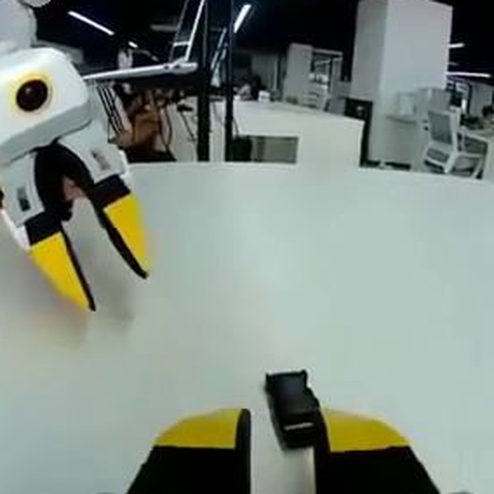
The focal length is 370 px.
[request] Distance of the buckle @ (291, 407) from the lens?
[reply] That's 0.143 m.
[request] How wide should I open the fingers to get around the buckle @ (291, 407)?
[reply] Somewhere near 0.021 m.
